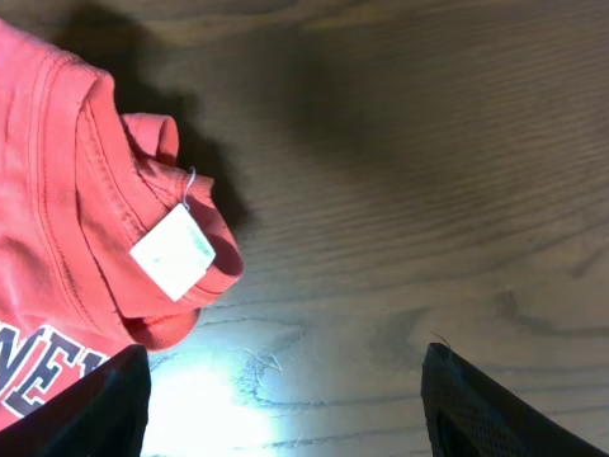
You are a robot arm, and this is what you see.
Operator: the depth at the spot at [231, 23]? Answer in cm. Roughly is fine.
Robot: 24cm
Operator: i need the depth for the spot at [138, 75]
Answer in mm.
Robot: 238mm
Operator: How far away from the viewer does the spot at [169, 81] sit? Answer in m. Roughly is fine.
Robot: 0.24m
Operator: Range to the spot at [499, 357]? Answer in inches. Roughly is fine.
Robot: 10in
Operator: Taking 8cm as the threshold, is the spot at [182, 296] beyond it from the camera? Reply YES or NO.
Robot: YES
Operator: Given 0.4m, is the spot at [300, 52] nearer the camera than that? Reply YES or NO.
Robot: YES
